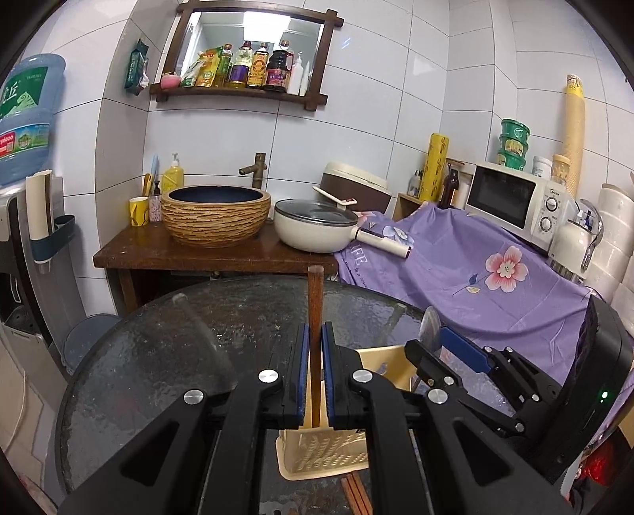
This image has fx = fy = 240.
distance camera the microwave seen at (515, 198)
Close to 66.1 centimeters.
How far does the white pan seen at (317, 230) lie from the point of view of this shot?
Roughly 71.2 centimeters.
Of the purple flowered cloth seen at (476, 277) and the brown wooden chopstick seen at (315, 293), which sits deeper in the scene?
That's the purple flowered cloth.
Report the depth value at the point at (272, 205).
107.5 centimeters or so.
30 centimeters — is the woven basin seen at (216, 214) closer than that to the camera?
No
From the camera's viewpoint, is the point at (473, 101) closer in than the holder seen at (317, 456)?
No
